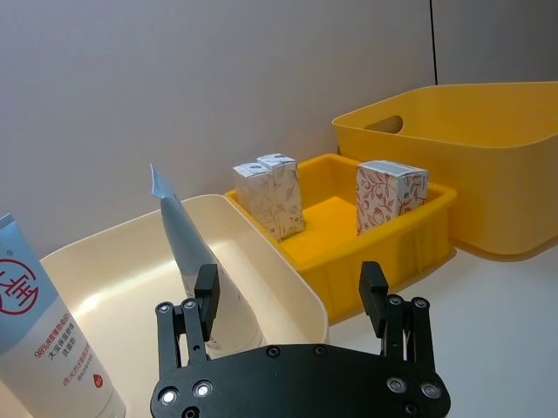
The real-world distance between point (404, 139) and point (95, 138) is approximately 36 centimeters.
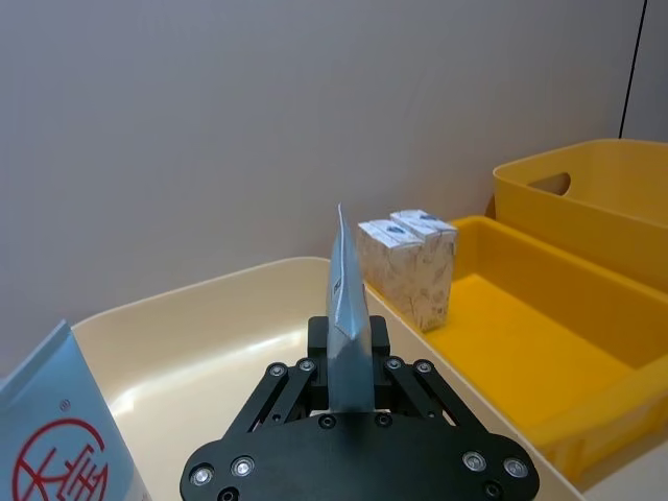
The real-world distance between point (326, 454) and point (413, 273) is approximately 23 centimeters.
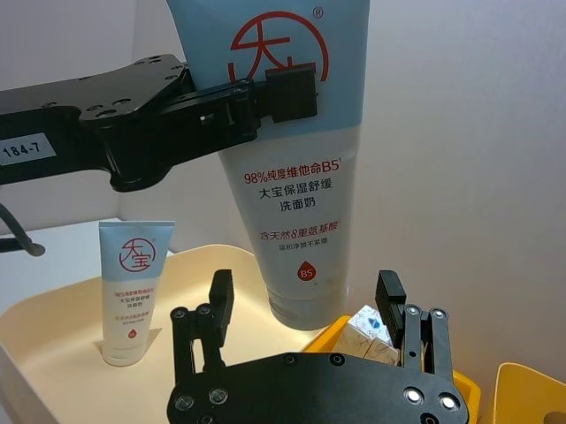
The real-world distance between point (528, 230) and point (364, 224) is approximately 18 centimeters.
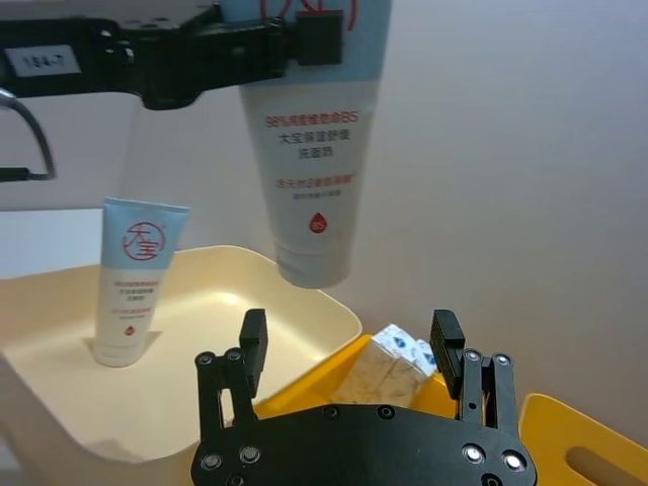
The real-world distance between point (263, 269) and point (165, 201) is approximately 26 centimeters.
